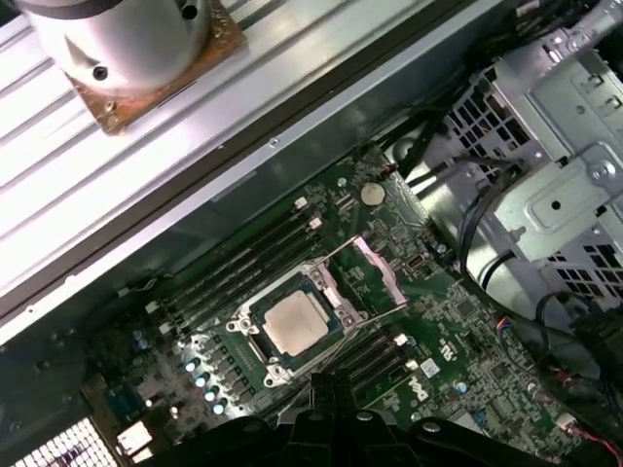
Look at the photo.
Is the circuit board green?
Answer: Yes, it is green
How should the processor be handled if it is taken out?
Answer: Hold it gently by its edges and avoid touching the contacts underneath.
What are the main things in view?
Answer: Green circuit board, processor, memory slots, cables, metal case, silver cylinder, black gripper
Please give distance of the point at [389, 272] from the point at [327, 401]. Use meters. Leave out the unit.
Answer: 0.202
